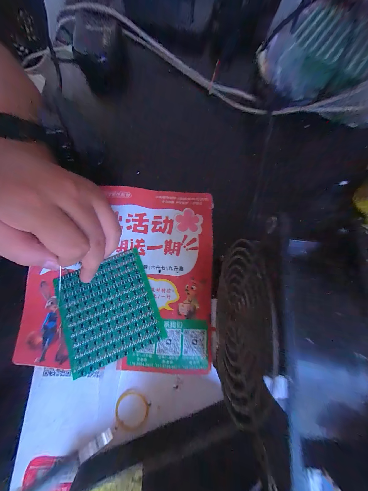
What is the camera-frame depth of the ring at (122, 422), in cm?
15.8
